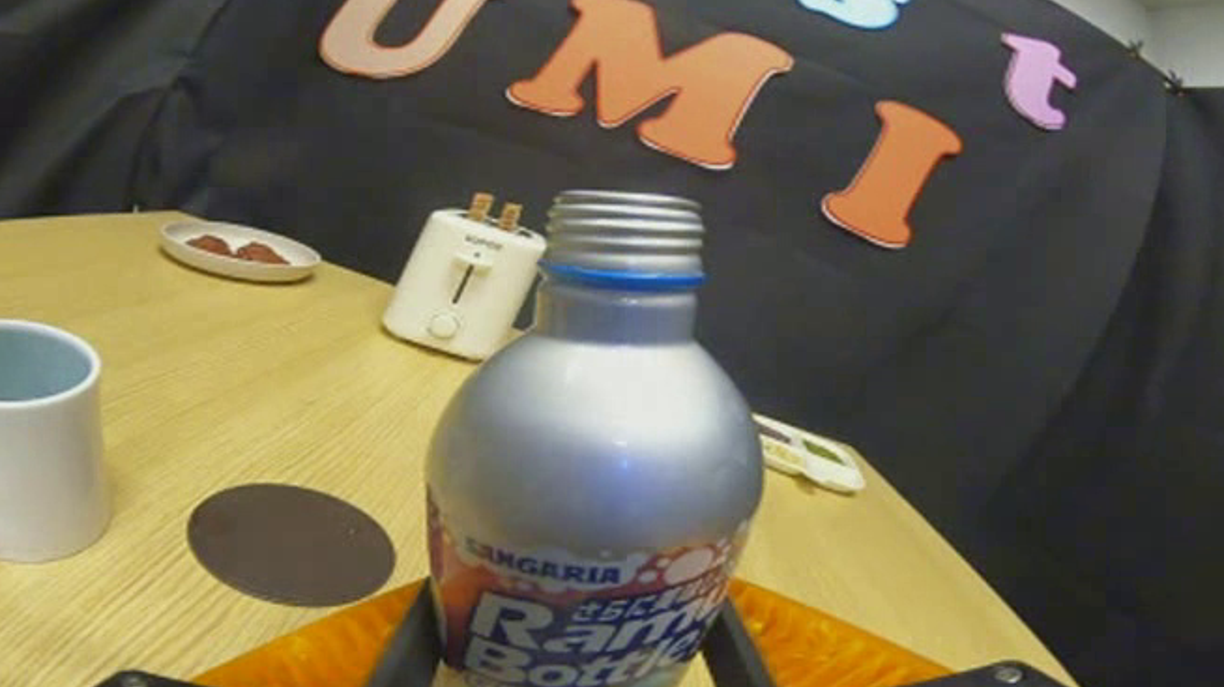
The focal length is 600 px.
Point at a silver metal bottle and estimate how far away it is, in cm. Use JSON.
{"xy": [590, 448], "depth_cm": 9.7}
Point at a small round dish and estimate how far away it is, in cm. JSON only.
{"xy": [276, 270], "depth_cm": 62.9}
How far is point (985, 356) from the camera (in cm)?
75.8
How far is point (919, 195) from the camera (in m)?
0.74
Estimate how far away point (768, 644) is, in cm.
11.0
